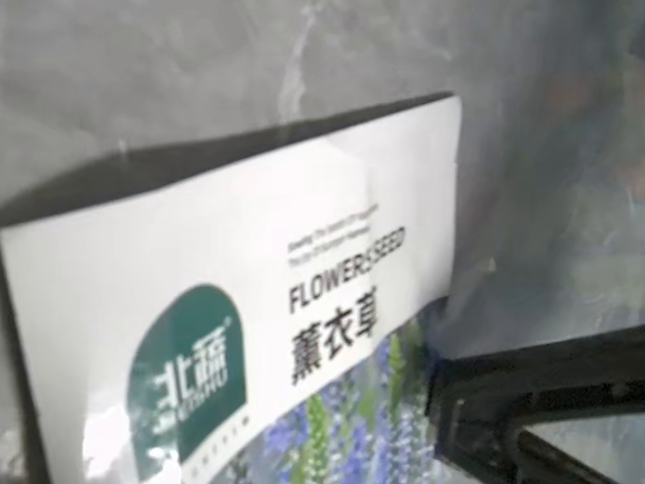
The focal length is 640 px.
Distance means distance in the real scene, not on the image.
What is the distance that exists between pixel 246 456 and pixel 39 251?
56 millimetres

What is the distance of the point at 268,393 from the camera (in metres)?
0.115

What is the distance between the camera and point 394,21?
0.433ft

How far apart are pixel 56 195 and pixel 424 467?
12.8cm

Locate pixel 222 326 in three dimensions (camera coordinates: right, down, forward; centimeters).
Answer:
(-1.7, 1.3, 10.3)

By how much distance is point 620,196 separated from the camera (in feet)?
0.885

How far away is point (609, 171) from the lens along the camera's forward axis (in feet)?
0.833

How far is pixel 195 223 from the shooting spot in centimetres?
9.5

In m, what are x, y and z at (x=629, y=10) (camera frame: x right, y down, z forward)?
(0.094, -0.068, 0.242)

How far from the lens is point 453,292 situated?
0.557 feet

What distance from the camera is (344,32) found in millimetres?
119

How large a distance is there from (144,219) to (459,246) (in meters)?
0.099

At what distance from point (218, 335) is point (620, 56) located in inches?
7.49

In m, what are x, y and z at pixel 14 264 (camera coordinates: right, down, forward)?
(-0.038, 0.002, 0.072)

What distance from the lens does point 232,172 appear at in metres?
0.101

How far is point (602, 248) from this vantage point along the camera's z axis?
0.265m

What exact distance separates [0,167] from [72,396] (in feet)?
0.100
